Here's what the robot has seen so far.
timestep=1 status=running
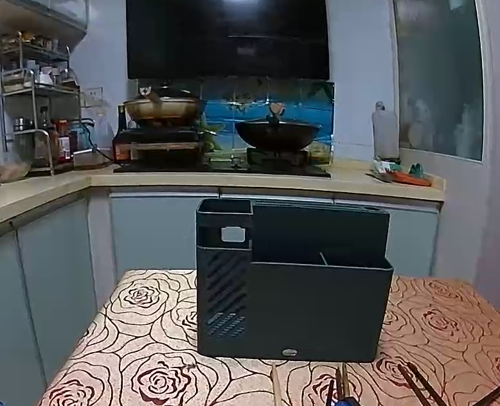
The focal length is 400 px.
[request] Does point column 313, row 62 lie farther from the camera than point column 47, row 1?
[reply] yes
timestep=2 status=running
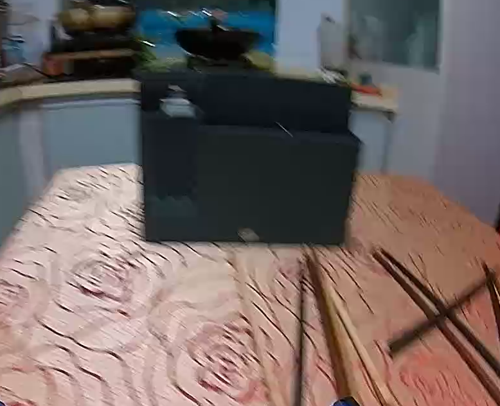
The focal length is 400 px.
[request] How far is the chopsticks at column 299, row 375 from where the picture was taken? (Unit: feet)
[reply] 0.8 ft
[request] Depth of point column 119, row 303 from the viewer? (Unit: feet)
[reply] 0.9 ft
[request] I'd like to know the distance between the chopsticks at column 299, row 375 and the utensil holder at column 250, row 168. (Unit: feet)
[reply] 0.6 ft
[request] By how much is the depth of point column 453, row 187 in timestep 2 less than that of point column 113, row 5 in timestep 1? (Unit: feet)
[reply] 2.0 ft
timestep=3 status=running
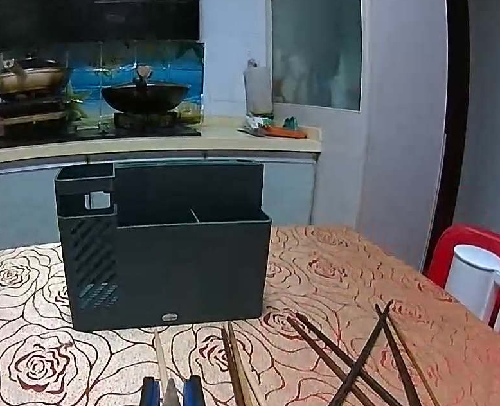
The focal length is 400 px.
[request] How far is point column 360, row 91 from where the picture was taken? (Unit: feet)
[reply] 3.6 ft
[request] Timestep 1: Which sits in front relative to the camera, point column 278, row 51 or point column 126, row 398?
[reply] point column 126, row 398
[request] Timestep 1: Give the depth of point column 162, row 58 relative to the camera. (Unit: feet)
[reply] 5.2 ft
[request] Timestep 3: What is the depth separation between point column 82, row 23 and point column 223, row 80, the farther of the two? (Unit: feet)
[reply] 1.2 ft
